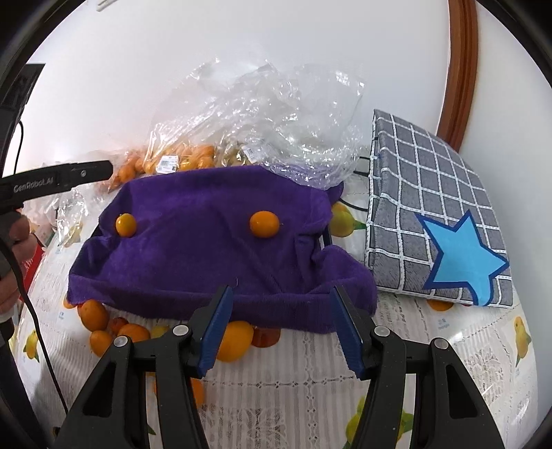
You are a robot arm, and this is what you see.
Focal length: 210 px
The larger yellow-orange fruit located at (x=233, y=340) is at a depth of 0.153 m.
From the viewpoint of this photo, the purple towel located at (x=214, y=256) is 0.234 m away.
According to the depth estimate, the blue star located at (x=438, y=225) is 0.228 m from the camera.
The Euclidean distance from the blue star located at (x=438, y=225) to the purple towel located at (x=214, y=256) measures 0.291 m.
